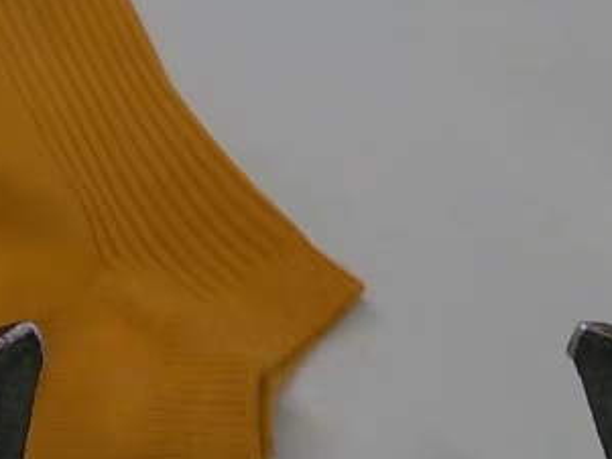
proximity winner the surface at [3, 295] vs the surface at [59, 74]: The surface at [3, 295].
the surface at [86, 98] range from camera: 0.193 m.
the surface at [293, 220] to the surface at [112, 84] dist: 0.058 m.
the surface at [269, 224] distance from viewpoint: 0.182 m.
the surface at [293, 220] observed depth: 0.187 m.
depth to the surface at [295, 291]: 0.173 m.
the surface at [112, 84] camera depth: 0.198 m.
